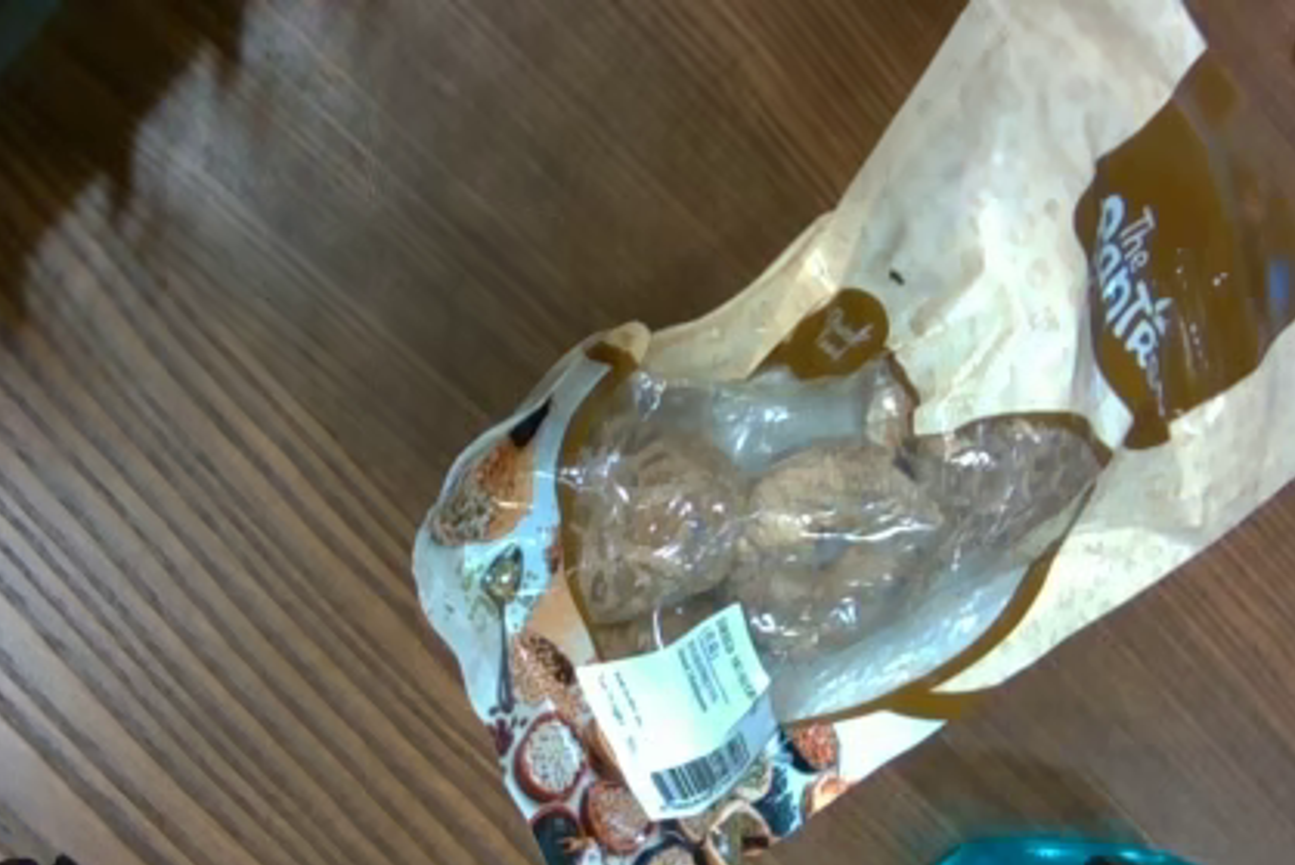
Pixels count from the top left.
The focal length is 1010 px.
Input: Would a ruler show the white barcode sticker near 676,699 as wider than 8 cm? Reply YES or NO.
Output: NO
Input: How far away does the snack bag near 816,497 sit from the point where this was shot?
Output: approx. 20.9 cm
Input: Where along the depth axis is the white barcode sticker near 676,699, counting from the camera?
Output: approx. 21.6 cm
